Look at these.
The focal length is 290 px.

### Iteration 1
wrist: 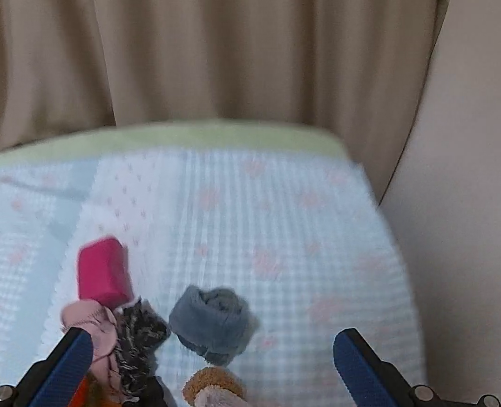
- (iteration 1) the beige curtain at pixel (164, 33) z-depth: 0.563 m
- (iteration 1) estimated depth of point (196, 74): 0.634 m

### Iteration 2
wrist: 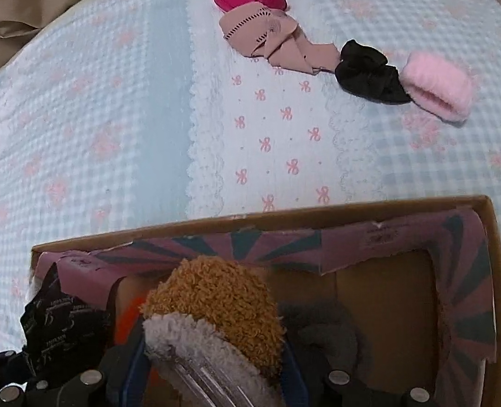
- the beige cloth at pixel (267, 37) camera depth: 0.279 m
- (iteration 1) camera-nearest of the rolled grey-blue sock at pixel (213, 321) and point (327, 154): the rolled grey-blue sock at pixel (213, 321)
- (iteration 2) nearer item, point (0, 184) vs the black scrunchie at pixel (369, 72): the black scrunchie at pixel (369, 72)
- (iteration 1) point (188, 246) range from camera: 0.422 m
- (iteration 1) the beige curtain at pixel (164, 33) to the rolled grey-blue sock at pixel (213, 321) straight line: 0.615 m
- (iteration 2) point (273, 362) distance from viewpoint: 0.089 m
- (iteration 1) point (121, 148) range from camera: 0.604 m
